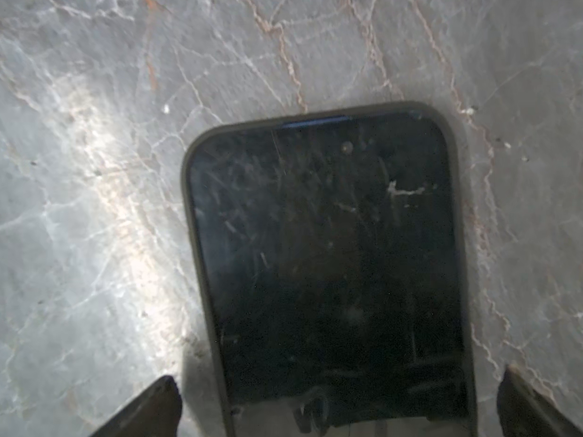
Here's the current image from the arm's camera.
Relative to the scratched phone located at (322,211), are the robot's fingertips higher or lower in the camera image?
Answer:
Lower
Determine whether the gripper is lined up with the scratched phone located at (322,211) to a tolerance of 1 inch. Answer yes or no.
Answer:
No
